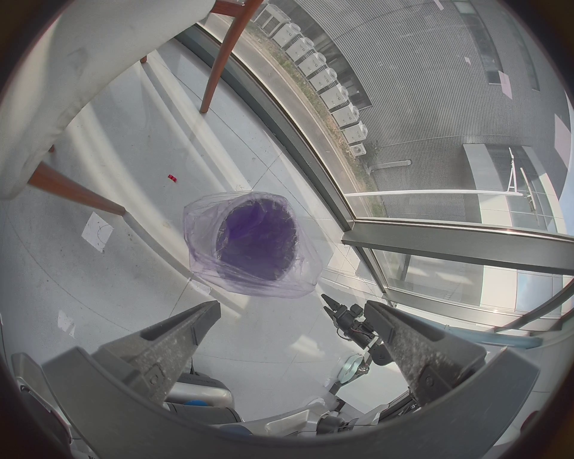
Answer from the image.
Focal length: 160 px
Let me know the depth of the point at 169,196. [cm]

Roughly 39.8 centimeters

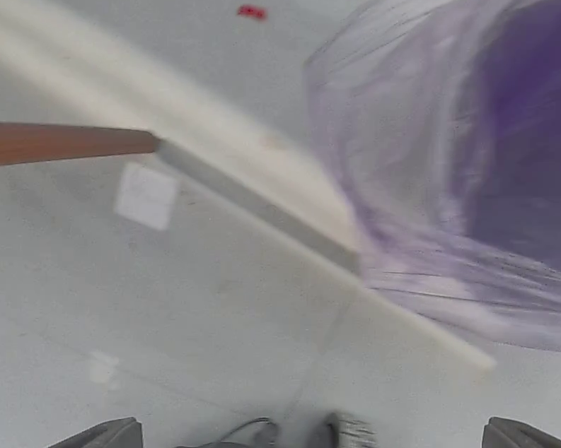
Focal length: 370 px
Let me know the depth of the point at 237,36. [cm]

Roughly 37.4 centimeters

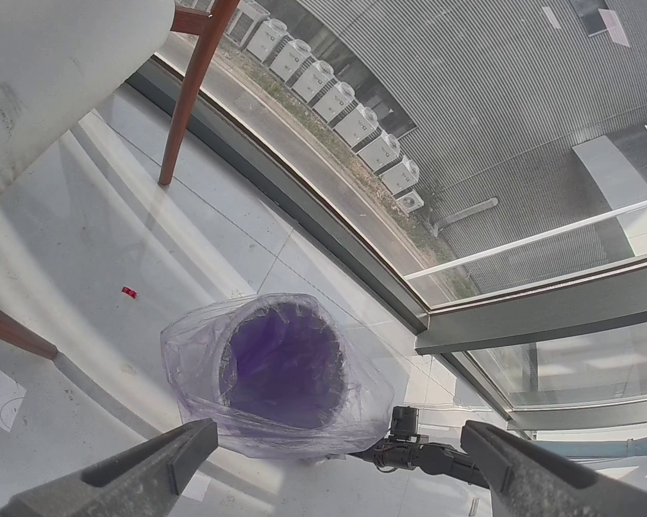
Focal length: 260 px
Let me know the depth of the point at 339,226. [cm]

Roughly 77.4 centimeters

